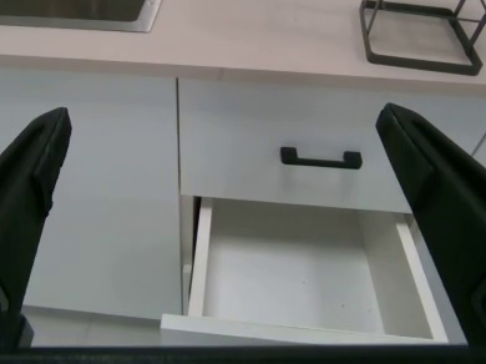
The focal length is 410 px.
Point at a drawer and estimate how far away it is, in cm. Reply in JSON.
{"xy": [308, 277], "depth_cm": 70.4}
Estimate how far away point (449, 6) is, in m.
0.58
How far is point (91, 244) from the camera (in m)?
0.71
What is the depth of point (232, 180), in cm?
57.5
